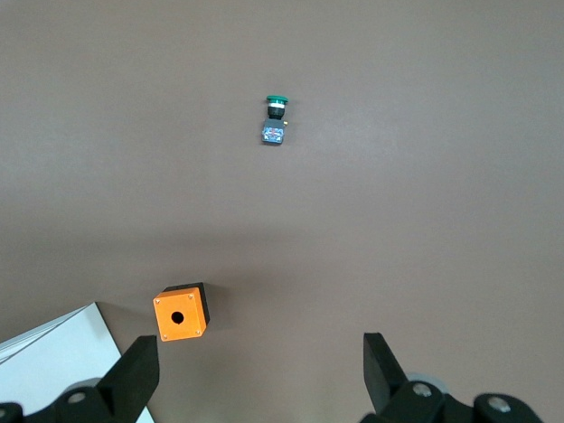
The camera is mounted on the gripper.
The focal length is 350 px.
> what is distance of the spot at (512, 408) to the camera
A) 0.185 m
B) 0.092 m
B)
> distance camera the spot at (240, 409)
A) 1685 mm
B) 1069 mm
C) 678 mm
C)
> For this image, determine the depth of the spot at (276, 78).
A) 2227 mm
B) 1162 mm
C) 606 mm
C)
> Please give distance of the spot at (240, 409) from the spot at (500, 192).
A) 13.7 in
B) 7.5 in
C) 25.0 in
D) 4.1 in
C)
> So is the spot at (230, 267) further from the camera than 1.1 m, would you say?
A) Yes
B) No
B)
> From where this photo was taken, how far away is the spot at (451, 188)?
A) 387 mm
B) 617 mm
B)
